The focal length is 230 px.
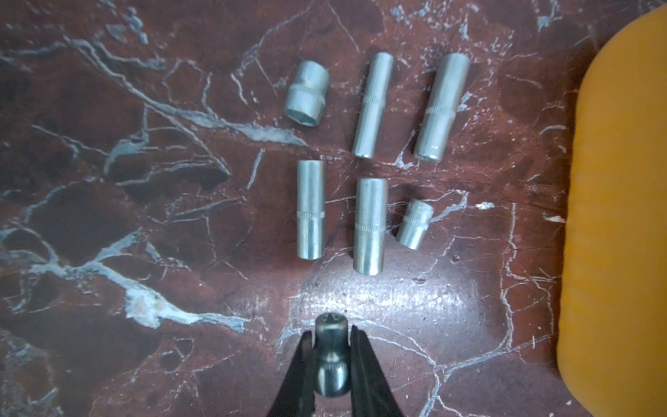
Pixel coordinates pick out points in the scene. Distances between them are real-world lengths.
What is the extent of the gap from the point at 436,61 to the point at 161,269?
0.184 m

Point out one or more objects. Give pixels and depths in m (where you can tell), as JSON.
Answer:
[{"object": "storage box", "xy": [620, 217]}, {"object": "short socket", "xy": [329, 360], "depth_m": 0.084}]

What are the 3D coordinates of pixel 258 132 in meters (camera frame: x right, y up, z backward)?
(-0.039, 0.037, -0.123)

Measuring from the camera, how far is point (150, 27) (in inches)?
4.38

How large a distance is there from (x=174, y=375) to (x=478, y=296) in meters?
0.192

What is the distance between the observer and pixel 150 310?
13.2cm

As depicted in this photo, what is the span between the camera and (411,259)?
14.1 centimetres

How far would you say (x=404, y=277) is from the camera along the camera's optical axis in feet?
0.468

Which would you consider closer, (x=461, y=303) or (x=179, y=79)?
(x=179, y=79)

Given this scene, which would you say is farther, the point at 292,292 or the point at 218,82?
the point at 292,292

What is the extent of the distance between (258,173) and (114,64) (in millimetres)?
82

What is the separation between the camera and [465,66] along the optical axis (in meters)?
0.114

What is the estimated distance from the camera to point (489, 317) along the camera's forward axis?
0.501 feet

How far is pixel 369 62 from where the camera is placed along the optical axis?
122 millimetres

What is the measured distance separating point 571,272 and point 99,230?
26.9cm

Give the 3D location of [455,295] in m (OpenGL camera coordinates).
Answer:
(0.077, -0.052, -0.148)

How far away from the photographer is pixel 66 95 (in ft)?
0.369
